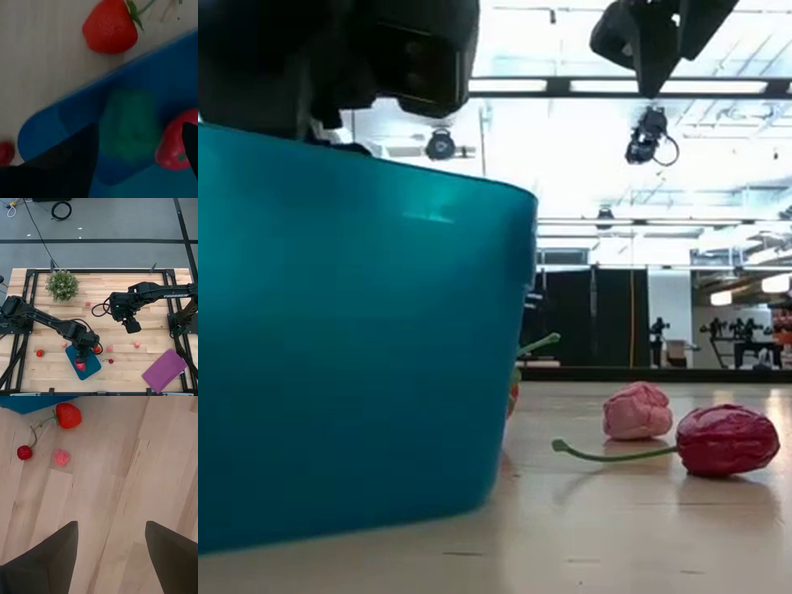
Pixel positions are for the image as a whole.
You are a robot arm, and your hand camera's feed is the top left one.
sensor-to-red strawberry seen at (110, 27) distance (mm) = 124
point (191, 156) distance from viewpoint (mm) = 88
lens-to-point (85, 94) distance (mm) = 162
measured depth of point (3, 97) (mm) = 157
